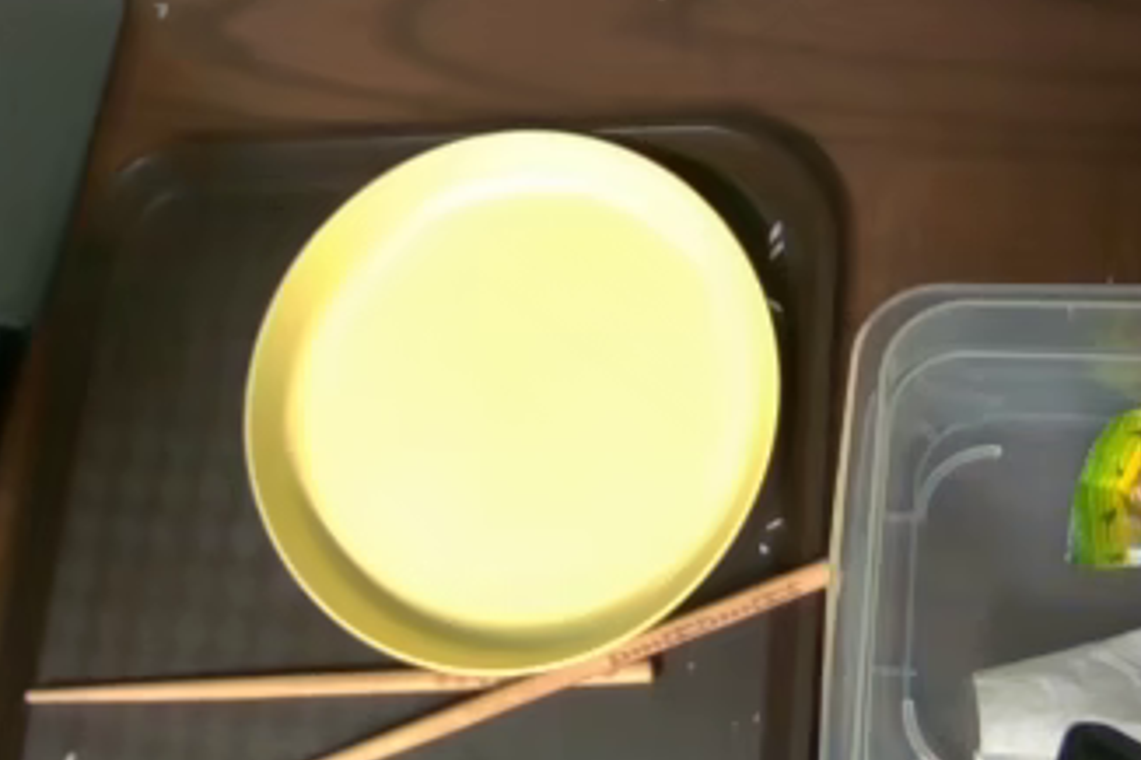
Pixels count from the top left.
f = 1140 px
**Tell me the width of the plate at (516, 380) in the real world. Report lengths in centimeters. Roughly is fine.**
18 cm

